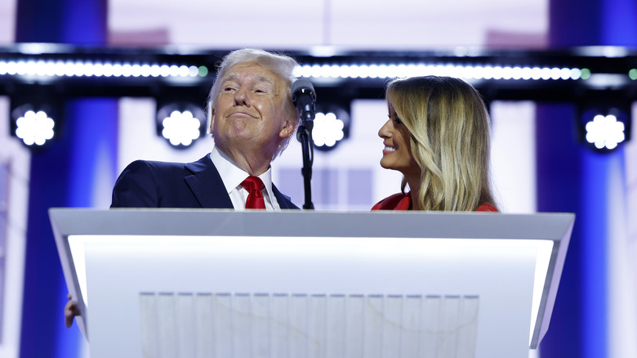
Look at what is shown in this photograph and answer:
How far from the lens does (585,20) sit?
729 centimetres

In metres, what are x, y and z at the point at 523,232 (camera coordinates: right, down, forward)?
(0.24, 0.06, 1.69)

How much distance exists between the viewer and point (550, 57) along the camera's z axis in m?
7.17

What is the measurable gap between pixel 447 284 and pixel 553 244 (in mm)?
137

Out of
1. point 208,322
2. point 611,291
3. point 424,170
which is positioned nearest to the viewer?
point 208,322

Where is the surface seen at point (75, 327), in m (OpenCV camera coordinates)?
(-1.36, 0.83, 7.97)

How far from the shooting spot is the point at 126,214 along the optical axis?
1637 mm

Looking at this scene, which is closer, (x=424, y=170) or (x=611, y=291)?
(x=424, y=170)

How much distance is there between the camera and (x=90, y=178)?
8.47 metres

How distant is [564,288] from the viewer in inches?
327

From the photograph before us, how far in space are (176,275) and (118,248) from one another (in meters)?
0.08

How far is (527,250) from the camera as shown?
5.78 feet

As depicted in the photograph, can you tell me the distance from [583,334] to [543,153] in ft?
3.67

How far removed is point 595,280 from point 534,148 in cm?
88

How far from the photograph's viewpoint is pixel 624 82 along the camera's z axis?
7.34m

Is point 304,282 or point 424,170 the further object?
point 424,170

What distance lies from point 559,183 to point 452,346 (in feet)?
22.8

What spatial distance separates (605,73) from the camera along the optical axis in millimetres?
7234

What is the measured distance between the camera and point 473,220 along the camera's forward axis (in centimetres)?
166

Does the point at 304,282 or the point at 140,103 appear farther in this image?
the point at 140,103

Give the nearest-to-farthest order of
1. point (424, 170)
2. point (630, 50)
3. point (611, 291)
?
point (424, 170) < point (630, 50) < point (611, 291)

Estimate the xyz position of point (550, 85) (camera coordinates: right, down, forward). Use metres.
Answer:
(1.20, -0.49, 7.39)

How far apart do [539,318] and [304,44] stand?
558 cm
